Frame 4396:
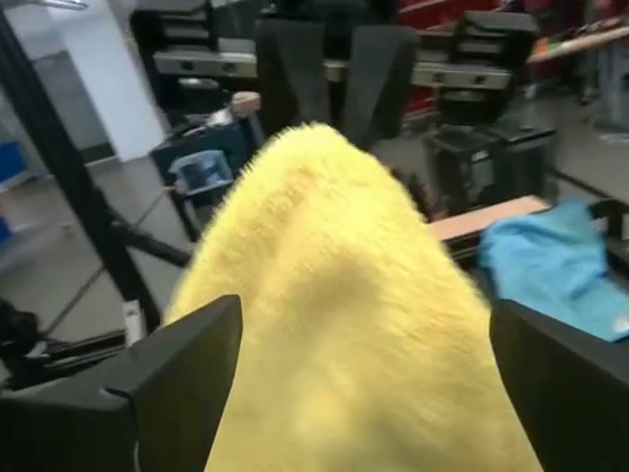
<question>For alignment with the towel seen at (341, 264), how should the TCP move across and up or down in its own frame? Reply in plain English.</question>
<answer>Approximately 0.7 cm to the left and 0.7 cm up.</answer>
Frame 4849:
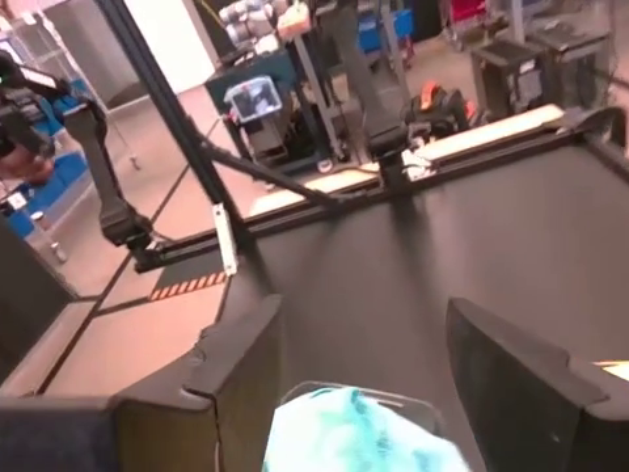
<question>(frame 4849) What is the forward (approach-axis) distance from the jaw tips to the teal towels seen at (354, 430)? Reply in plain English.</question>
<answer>About 13.5 cm.</answer>
